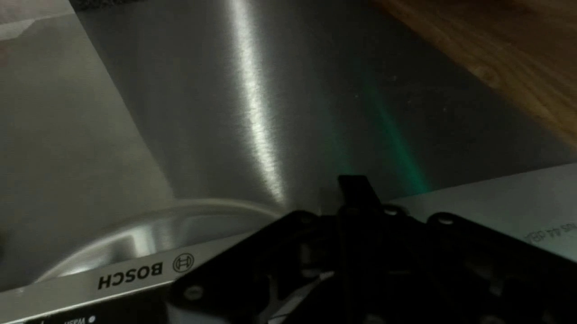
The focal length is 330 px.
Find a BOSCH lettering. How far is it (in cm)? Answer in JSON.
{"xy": [115, 279], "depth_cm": 17.4}
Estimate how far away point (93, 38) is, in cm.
52.9
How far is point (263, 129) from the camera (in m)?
0.293
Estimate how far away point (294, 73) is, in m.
0.365
